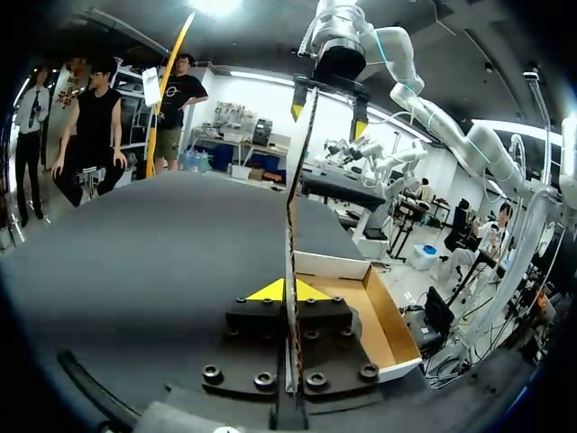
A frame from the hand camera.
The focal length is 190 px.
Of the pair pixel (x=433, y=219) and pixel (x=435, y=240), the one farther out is pixel (x=433, y=219).
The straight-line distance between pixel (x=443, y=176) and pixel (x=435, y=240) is 2.5 metres.
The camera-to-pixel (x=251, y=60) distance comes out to 3.5 metres.
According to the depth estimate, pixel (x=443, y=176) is 4.6 metres from the camera.
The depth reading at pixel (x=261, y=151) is 4.4 metres.
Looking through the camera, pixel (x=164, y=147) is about 1.8 metres away.
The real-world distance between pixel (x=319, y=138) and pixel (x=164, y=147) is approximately 3.7 metres.
